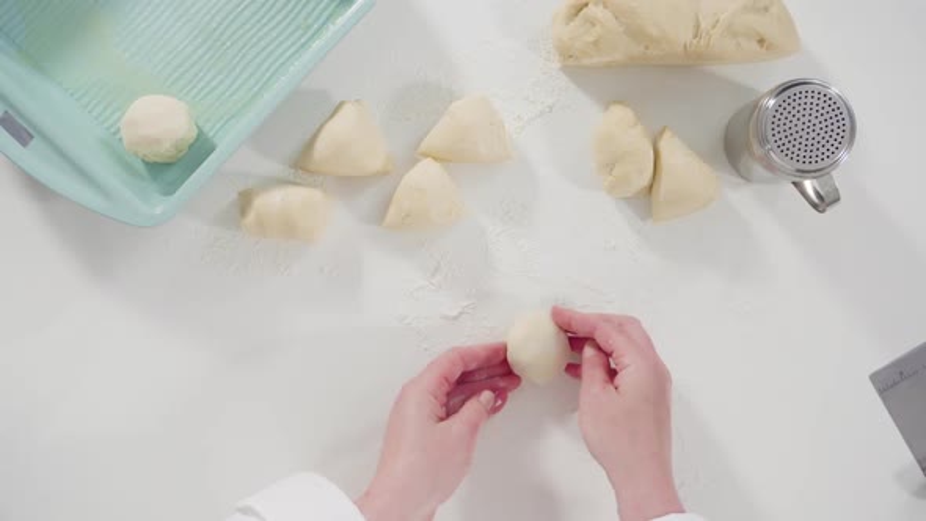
Any idea how wide the round dough ball at (159, 129) is, in cm?
My estimate is 5.9 cm.
